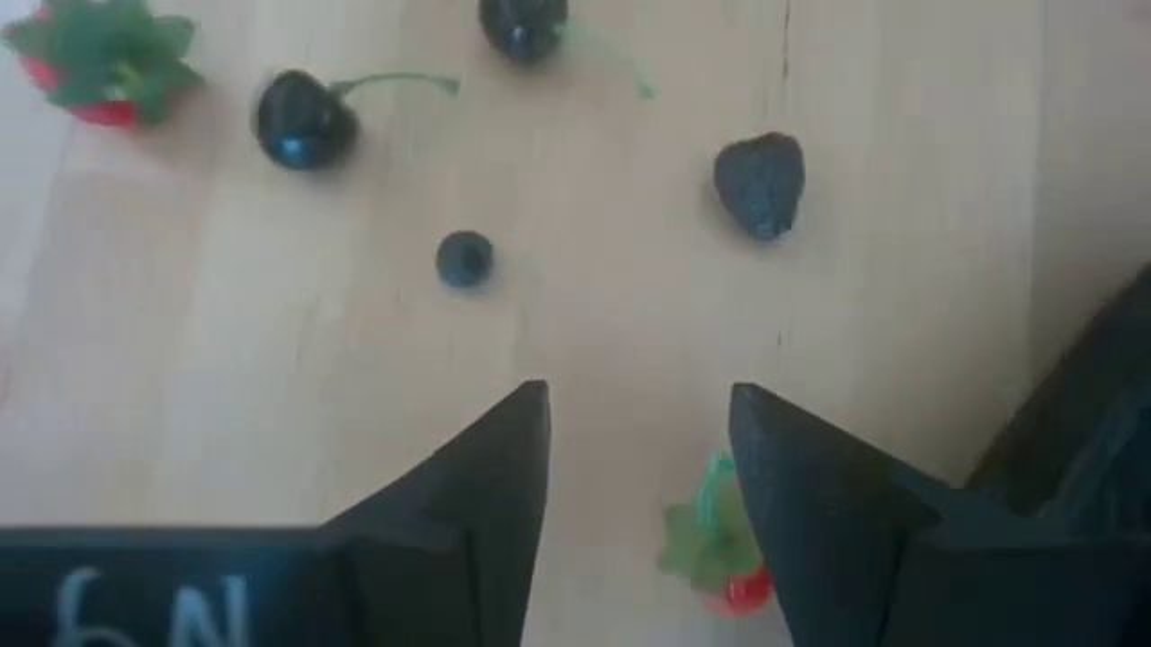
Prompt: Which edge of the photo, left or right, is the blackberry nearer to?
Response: Right.

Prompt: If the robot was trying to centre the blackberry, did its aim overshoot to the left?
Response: Yes.

